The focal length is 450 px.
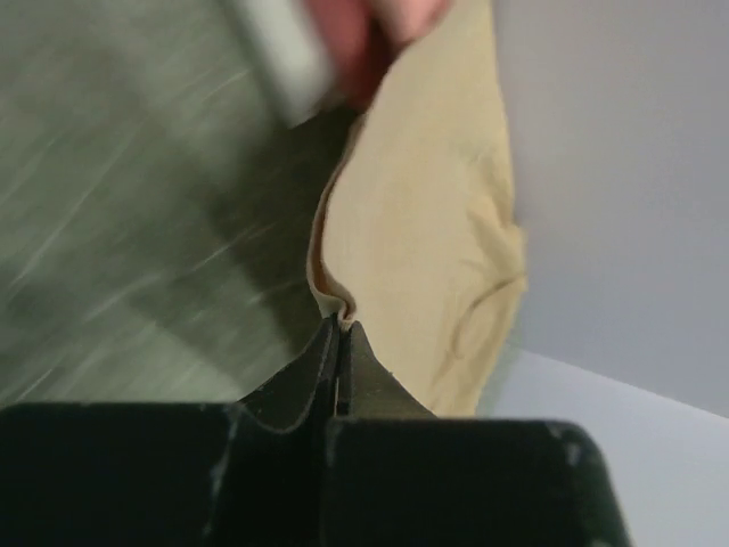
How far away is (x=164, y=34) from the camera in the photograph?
0.212 metres

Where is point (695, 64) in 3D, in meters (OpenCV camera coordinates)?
(0.274, -0.175, 0.364)

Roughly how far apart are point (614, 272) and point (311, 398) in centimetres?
67.1

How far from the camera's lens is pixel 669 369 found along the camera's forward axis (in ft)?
2.598

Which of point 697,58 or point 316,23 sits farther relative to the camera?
point 697,58

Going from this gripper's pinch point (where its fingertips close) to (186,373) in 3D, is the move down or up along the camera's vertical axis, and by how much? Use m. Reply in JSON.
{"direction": "down", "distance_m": 0.042}

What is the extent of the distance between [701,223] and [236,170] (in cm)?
50.8

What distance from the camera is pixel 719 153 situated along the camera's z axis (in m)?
0.417

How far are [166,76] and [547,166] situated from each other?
0.447 metres

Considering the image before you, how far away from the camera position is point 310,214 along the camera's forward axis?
0.331m

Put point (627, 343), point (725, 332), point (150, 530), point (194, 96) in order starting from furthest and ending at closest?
point (627, 343) > point (725, 332) > point (194, 96) > point (150, 530)

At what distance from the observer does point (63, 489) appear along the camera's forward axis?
30 millimetres

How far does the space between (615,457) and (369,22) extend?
0.940m

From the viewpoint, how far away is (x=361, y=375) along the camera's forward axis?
96mm

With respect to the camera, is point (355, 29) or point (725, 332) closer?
point (355, 29)

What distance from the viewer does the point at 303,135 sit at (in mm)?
305

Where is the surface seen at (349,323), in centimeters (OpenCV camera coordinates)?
(-0.4, 1.5, 14.0)

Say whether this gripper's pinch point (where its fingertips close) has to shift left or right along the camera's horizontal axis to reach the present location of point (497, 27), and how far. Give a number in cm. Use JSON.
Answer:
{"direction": "right", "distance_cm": 13.3}

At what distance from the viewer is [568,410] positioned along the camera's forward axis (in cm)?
94.2

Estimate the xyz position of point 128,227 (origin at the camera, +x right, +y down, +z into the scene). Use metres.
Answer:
(-0.117, -0.024, 0.221)

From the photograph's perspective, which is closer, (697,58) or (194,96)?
(194,96)

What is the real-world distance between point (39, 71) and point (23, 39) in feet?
0.037

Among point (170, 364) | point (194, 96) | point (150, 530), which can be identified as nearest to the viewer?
point (150, 530)

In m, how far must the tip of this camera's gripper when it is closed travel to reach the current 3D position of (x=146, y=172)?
0.144

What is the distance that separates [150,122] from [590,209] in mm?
516

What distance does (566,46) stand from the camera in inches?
15.77

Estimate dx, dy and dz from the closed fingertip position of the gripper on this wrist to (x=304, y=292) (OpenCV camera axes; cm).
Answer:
(-3.9, -0.5, 19.9)
